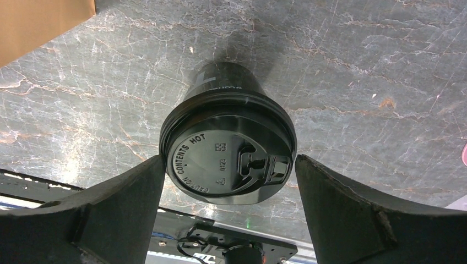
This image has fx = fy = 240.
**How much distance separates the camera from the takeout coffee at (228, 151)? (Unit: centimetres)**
Somewhere near 13.1 centimetres.

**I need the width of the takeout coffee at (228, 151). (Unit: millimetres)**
It's about 77 millimetres across.

